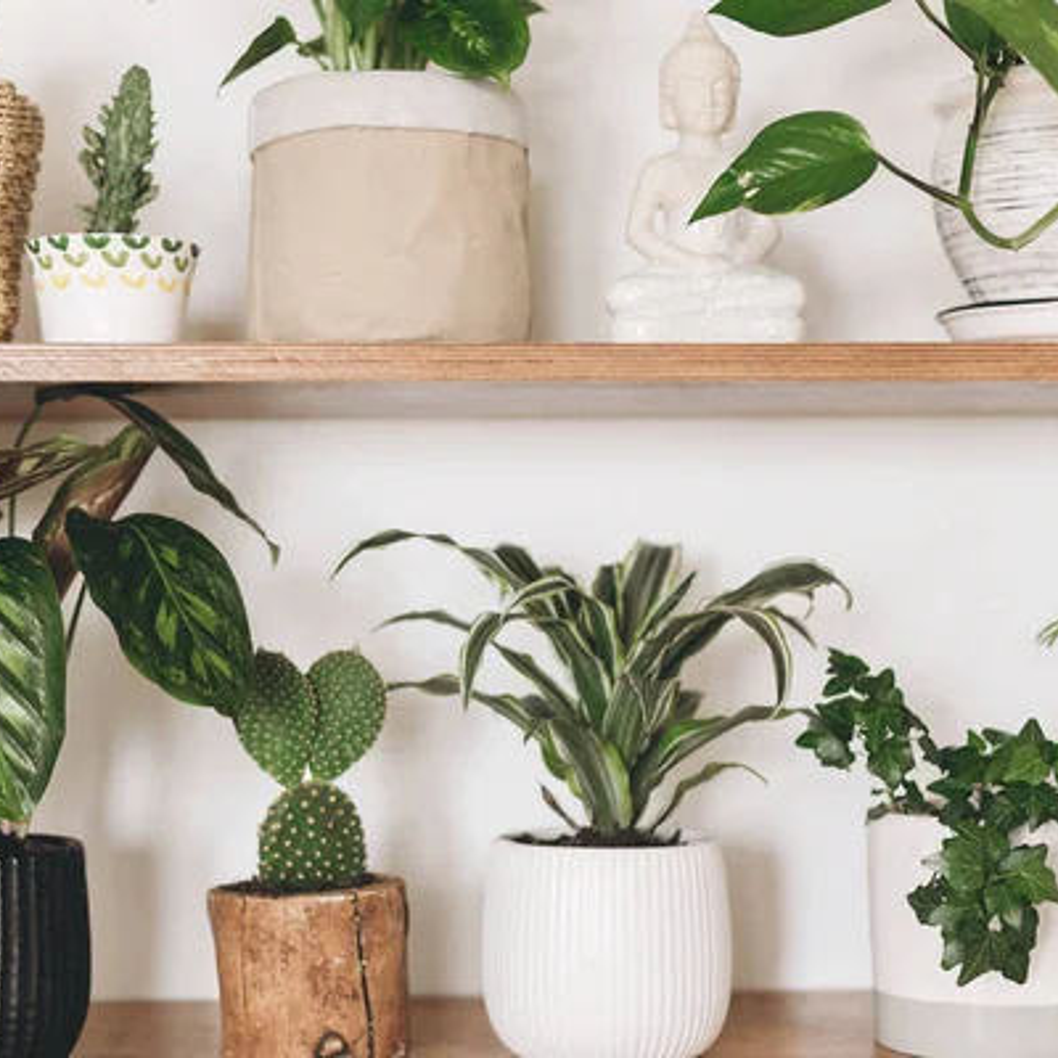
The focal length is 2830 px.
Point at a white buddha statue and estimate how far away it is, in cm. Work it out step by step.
Position in the image: (715, 247)
Edges: (691, 19), (707, 339)
Size in pixels = √((707 − 691)² + (339 − 19)²) = 320 px
Physical size ≈ 16.8 cm
Distance from the camera = focal length × physical size / size in pixels = 2830 × 16.8 / 320 = 148.6 cm
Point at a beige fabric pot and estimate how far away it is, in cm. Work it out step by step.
Position in the image: (390, 210)
Edges: (255, 191), (527, 234)
Size in pixels = √((527 − 255)² + (234 − 191)²) = 275 px
Physical size ≈ 14.1 cm
Distance from the camera = focal length × physical size / size in pixels = 2830 × 14.1 / 275 = 145.1 cm
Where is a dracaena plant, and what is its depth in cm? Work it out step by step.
Position in the image: (614, 670)
Edges: (387, 622), (784, 696)
Size in pixels = √((784 − 387)² + (696 − 622)²) = 404 px
Physical size ≈ 20.9 cm
Distance from the camera = focal length × physical size / size in pixels = 2830 × 20.9 / 404 = 146.4 cm
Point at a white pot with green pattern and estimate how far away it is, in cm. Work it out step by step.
Position in the image: (112, 286)
Edges: (35, 289), (191, 286)
Size in pixels = √((191 − 35)² + (289 − 286)²) = 156 px
Physical size ≈ 8.0 cm
Distance from the camera = focal length × physical size / size in pixels = 2830 × 8.0 / 156 = 145.1 cm
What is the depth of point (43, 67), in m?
1.628
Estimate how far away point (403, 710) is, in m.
1.620
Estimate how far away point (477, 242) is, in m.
1.448
